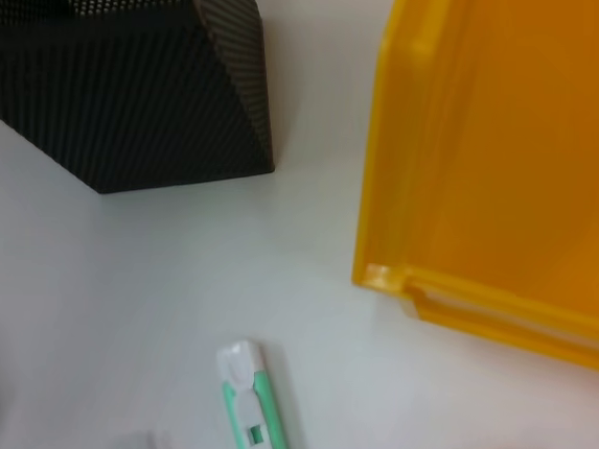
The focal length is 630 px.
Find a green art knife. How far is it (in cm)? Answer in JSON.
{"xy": [255, 410], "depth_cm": 20.8}
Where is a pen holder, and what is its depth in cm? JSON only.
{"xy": [129, 86], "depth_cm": 18.3}
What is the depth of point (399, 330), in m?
0.23
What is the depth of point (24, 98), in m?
0.18
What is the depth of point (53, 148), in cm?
21.5
